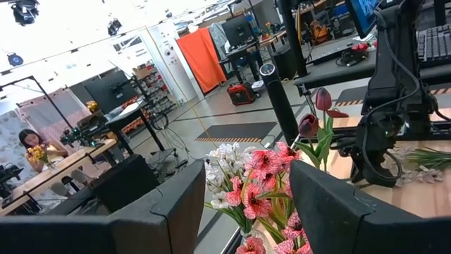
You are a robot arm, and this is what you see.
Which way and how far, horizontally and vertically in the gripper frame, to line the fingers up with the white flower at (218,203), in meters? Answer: left by 0.026 m, down by 0.199 m
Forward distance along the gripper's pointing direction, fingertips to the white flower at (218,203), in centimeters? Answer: about 22.9 cm
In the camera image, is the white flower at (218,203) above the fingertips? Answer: no
